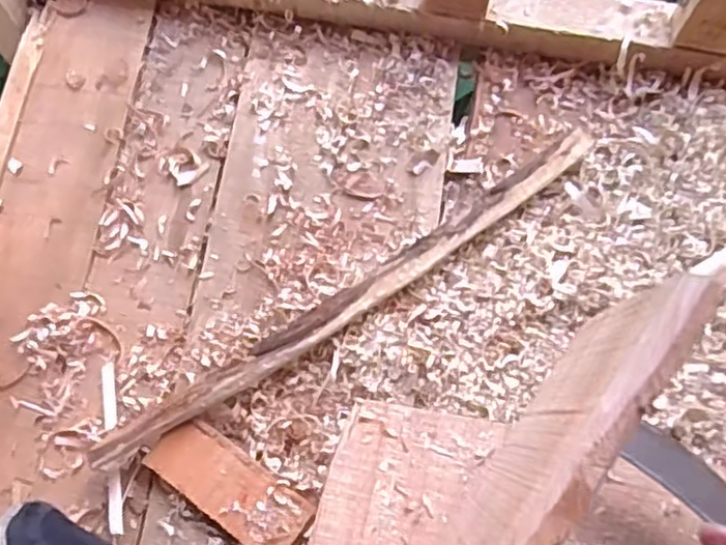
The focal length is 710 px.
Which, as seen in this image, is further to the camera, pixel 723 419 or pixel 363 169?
pixel 363 169

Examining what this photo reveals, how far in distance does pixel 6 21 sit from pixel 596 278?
0.525 metres

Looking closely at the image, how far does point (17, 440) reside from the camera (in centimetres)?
51.0

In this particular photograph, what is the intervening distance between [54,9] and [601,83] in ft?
1.530

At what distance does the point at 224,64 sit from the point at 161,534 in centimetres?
37.3

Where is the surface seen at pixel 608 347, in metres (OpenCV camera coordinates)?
(0.180, 0.055, 0.522)

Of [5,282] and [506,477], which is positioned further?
[5,282]

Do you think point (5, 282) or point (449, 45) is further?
point (449, 45)

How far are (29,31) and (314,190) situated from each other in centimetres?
28.2

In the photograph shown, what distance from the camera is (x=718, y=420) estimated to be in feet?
1.638

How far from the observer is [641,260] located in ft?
1.800

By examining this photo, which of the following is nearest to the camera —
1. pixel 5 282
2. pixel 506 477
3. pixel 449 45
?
pixel 506 477

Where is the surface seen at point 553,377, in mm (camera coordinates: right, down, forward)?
(139, 77, 518)

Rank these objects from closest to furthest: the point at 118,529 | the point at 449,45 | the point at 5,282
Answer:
the point at 118,529 < the point at 5,282 < the point at 449,45

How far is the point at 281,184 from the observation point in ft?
1.869

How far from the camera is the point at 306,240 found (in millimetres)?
557

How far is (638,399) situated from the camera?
18.7cm

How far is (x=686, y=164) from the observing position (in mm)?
574

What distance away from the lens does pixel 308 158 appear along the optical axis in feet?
1.896

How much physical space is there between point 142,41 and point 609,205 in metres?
0.408

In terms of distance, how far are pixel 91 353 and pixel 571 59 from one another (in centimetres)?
45.0

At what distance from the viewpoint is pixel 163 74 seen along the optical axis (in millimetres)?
596

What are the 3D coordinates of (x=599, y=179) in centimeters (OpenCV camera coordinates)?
(19.0, -7.4, 57.3)
